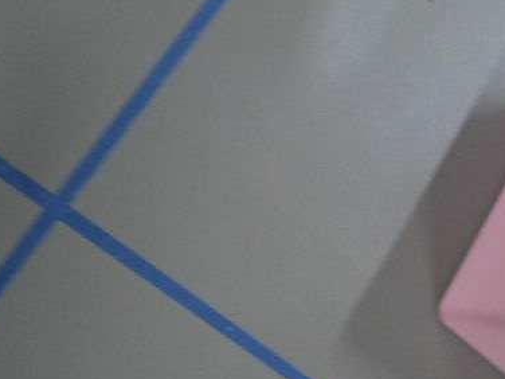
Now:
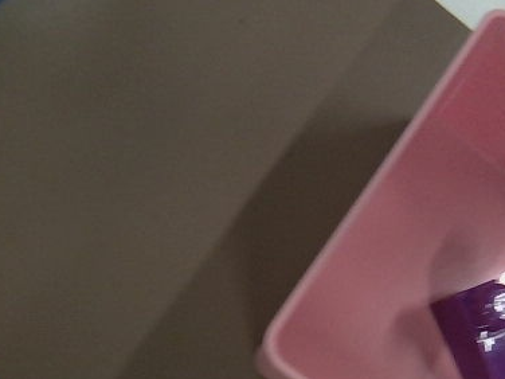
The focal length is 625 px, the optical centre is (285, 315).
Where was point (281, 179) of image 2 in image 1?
[453, 153]
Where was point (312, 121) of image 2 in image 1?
[476, 98]
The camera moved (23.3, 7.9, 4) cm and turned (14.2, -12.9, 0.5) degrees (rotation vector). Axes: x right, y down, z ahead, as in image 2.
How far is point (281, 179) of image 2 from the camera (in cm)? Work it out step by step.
Same point in image 1: (453, 153)
Lens distortion: small
Without the rotation = (453, 153) rotated by (-14.2, 12.9, -0.5) degrees = (607, 303)
Shift in x = 607 - 281 = 326 px
Pixels from centre = 607 - 285 = 322 px
Depth = (focal length * move right - pixels from centre * move ahead) / shift = (625 * 23.3 - 322 * 4) / 326 = (14562.5 - 1288) / 326 = 13274.5 / 326 = 40.7 cm
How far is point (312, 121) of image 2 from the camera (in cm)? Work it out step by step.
Same point in image 1: (476, 98)
Lens distortion: small
Without the rotation = (476, 98) rotated by (-14.2, 12.9, -0.5) degrees = (627, 247)
Shift in x = 627 - 312 = 315 px
Pixels from centre = 627 - 285 = 342 px
Depth = (focal length * move right - pixels from centre * move ahead) / shift = (625 * 23.3 - 342 * 4) / 315 = (14562.5 - 1368) / 315 = 13194.5 / 315 = 41.9 cm
